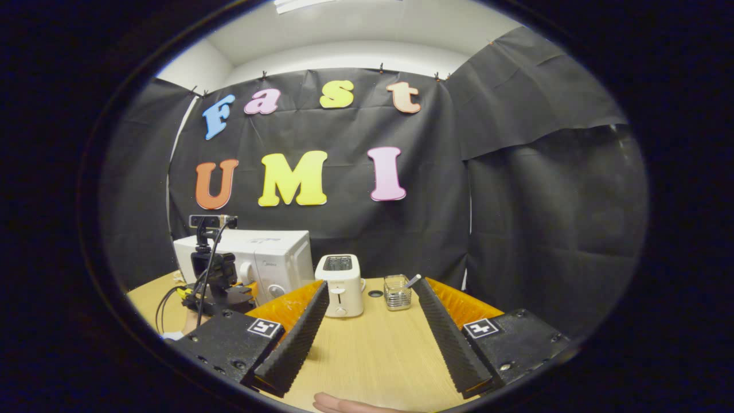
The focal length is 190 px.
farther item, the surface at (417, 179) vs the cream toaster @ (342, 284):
surface at (417, 179)
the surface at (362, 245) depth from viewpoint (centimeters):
85.0
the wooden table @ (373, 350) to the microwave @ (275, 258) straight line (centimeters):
33.1
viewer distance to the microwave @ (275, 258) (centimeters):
36.5
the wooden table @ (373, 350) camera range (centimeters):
30.7
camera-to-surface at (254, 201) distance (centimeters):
79.4
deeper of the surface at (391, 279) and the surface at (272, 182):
surface at (272, 182)
